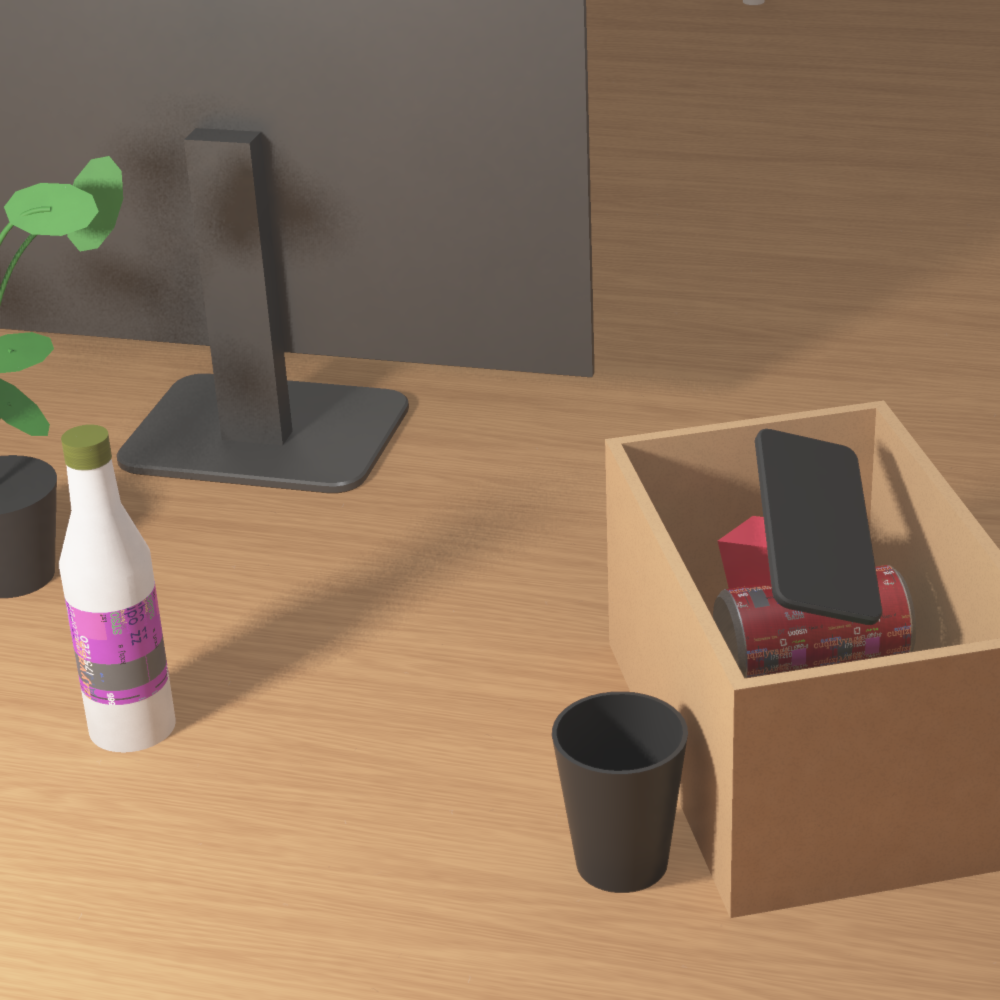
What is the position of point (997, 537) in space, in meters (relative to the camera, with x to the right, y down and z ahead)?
(0.384, 0.029, 1.637)

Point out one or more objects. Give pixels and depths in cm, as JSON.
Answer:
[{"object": "phone", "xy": [817, 528], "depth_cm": 136.9}, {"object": "cup", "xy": [620, 803], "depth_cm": 125.9}]

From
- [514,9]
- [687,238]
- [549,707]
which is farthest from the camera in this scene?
[687,238]

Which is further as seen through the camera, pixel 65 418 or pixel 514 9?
pixel 65 418

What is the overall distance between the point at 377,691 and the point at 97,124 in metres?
0.540

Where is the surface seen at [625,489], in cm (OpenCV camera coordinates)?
(8.3, -0.7, 140.8)

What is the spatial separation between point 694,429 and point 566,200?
0.886 ft

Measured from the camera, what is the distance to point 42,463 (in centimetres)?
163.5

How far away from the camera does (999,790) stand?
1276 millimetres

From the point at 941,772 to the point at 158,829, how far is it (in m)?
0.501

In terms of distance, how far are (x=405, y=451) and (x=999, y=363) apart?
0.536 m

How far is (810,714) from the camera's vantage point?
3.991ft

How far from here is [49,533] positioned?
1617 millimetres

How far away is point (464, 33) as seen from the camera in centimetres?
158.9

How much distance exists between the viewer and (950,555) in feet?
4.492

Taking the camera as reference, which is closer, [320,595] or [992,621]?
[992,621]

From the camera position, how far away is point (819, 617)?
138.5 centimetres

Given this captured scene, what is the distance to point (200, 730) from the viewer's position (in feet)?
4.819
